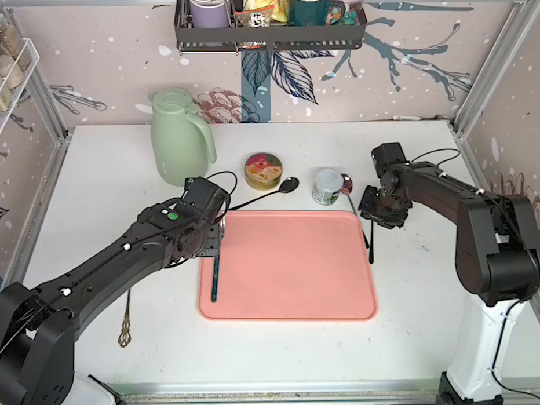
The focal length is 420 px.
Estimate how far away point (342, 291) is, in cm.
91.7
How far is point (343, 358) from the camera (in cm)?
83.2
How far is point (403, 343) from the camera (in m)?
0.85
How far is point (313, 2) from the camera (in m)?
0.82
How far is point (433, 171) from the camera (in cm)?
74.1
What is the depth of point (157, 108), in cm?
94.7
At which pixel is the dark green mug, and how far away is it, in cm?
(311, 1), 81.7 cm
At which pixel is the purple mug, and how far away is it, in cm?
(209, 3), 80.5 cm
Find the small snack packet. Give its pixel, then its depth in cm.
(262, 17), 85.9 cm
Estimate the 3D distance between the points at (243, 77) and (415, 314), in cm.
73.5
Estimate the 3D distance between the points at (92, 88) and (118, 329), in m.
0.66
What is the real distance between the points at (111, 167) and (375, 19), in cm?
78.5
